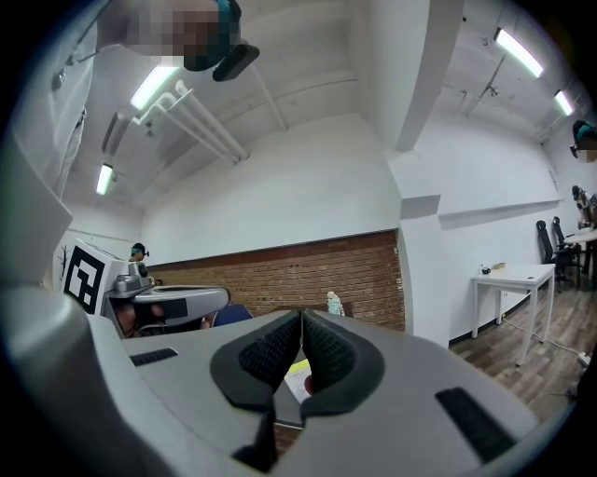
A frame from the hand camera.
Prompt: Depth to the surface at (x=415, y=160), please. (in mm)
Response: roughly 1124 mm

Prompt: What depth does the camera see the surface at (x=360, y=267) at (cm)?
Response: roughly 150.3 cm

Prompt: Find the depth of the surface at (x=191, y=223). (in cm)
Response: roughly 223.8 cm

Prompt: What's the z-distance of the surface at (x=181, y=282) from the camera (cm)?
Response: roughly 230.9 cm

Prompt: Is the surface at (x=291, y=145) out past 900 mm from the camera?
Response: yes

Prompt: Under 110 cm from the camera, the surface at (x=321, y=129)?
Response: no

